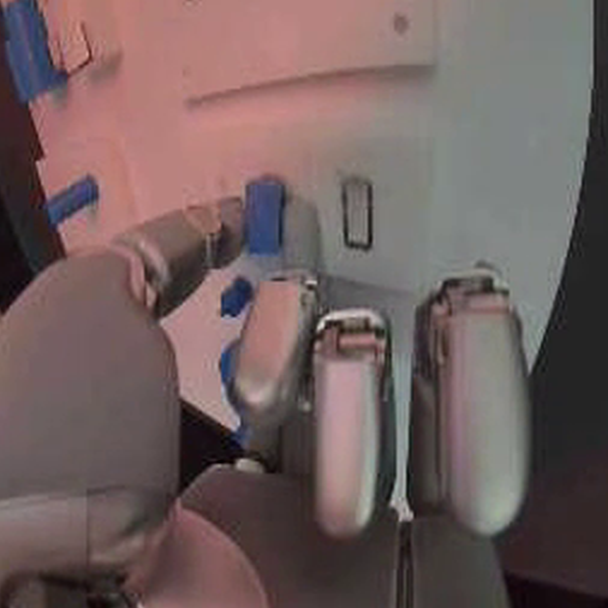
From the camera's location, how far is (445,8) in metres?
0.086

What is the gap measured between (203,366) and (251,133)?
15.0 cm

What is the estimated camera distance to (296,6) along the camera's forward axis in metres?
0.097

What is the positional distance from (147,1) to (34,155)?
203mm

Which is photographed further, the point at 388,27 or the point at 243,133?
the point at 243,133

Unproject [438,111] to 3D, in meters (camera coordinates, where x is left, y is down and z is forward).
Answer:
(-0.048, -0.050, 0.102)

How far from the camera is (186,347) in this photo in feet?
0.761

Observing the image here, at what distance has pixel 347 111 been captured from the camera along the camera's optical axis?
11.2 centimetres

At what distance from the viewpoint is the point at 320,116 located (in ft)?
0.382

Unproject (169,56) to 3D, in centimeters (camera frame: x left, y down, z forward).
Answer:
(5.8, -9.2, 12.5)

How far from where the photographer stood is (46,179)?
0.221 m

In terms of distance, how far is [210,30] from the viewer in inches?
4.41

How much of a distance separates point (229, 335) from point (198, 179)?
0.082 m

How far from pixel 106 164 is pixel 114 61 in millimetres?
58

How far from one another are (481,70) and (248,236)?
3.85 inches

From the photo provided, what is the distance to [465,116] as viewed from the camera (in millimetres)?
99

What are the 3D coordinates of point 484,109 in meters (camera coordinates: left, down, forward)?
(-0.062, -0.049, 0.096)

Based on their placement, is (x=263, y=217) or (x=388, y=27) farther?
(x=263, y=217)

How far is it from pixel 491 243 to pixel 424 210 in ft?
0.090

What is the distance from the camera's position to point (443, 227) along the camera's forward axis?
11.8 cm

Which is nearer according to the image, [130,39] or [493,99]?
[493,99]
